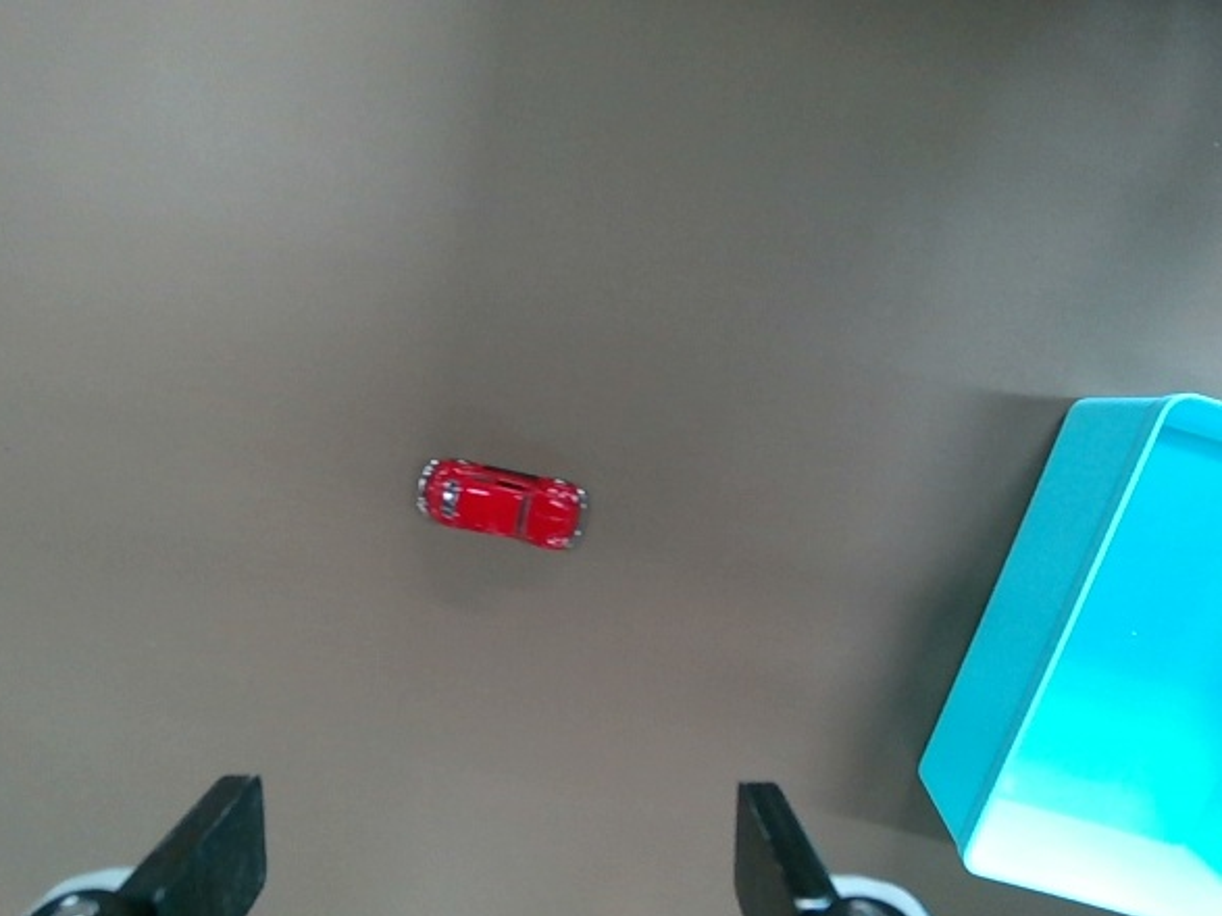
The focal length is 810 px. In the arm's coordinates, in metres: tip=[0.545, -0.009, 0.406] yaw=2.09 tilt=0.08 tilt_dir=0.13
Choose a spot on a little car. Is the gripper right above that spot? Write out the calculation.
Little car: pixel (540, 511)
Spot straight below the gripper: (556, 483)
Error right in the picture ≈ -0.009 m
Error up in the picture ≈ -0.014 m
Picture right, in the arm's axes = (cos(yaw), sin(yaw)) = (cos(2.09), sin(2.09)) = (-0.496, 0.868)
Picture up, in the arm's axes = (-sin(yaw), cos(yaw)) = (-0.868, -0.496)
Move = error right × picture right + error up × picture up = -0.009 × (-0.496, 0.868) + (-0.014) × (-0.868, -0.496) = (0.017, -0.001) m
Target = tip + move = (0.545, -0.009) + (0.017, -0.001) = (0.562, -0.010) m
Distance to move = √(0.017² + (-0.001)²) = 0.017 m
Lined up (within 0.02 m)? 0.017 < 0.02, so yes
